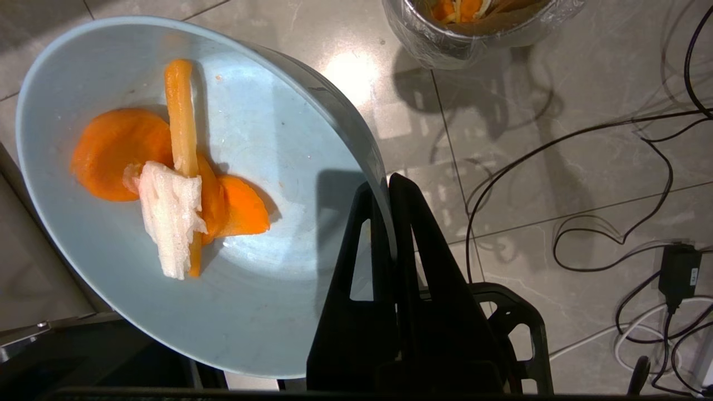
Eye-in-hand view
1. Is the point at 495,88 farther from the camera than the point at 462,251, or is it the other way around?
the point at 462,251
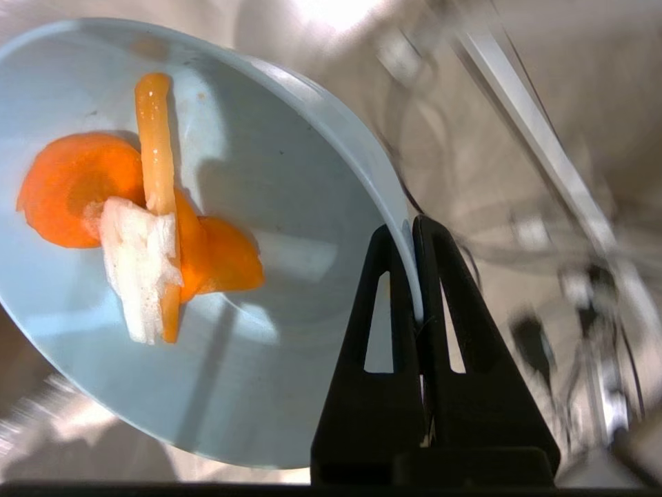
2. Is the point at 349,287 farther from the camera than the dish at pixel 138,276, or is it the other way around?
the point at 349,287
